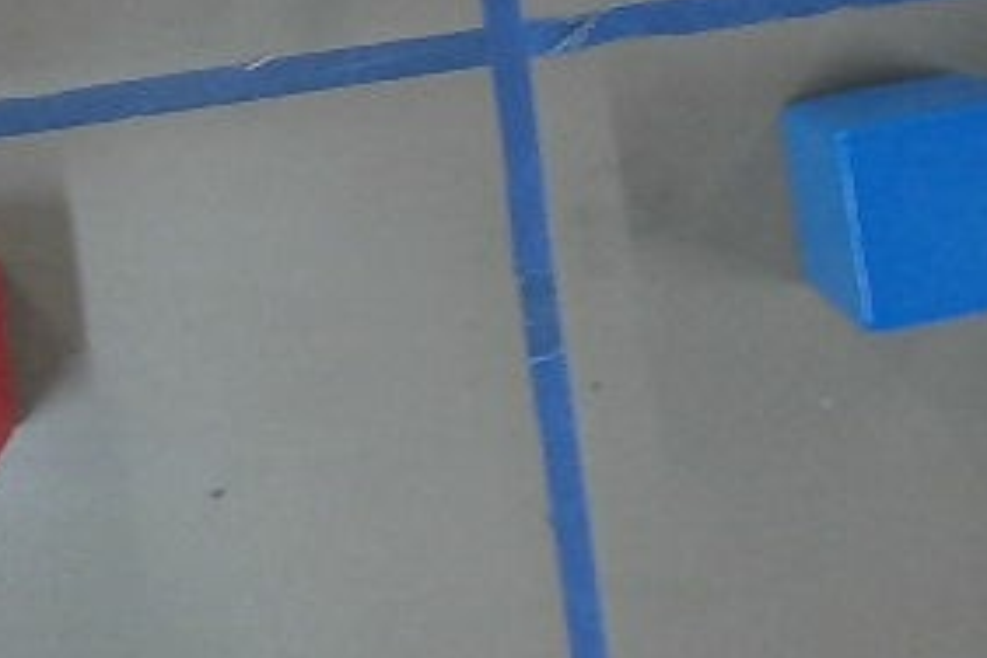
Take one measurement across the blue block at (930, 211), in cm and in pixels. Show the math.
Actual size ≈ 5.7 cm
Endpoints: (912, 83), (946, 315)
Apparent size = sqrt((946 - 912)^2 + (315 - 83)^2) = 234 px
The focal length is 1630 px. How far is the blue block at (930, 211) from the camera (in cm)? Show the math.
Depth = focal length * actual size / apparent size = 1630 * 5.7 / 234 = 39.7 cm
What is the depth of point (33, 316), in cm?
43.1
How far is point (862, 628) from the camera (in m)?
0.443
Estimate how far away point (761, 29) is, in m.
0.417
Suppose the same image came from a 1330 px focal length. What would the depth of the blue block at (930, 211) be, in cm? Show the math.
Depth = focal length * actual size / apparent size = 1330 * 5.7 / 234 = 32.4 cm
